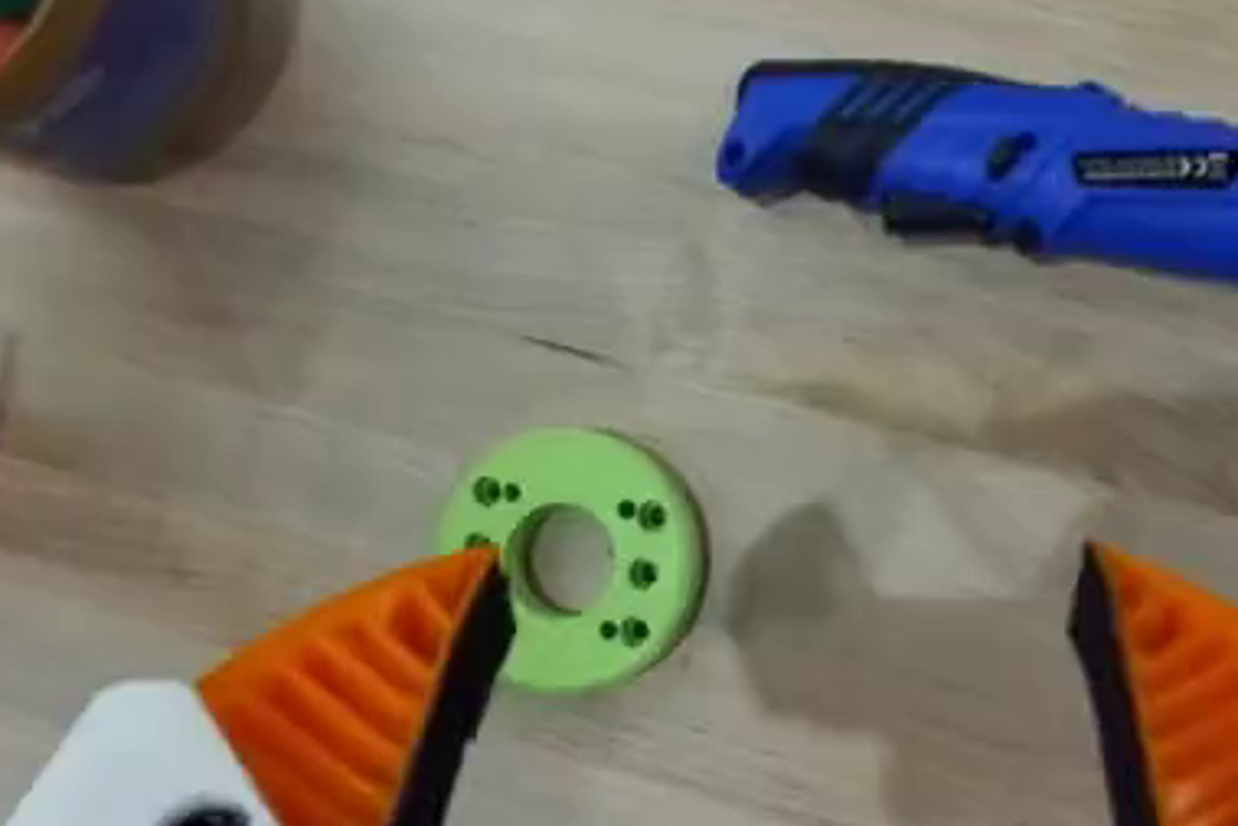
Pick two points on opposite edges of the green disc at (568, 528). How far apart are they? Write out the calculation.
Physical size: about 8.8 cm
Endpoints: (522, 435), (640, 671)
Apparent size = sqrt((640 - 522)^2 + (671 - 435)^2) = 264 px
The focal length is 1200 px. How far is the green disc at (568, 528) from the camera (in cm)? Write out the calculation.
Depth = focal length * physical size / apparent size = 1200 * 8.8 / 264 = 40.0 cm
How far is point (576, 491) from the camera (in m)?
0.40
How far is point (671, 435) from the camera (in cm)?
41.2
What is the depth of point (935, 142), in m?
0.34
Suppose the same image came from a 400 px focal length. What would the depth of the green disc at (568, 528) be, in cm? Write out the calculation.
Depth = focal length * physical size / apparent size = 400 * 8.8 / 264 = 13.3 cm
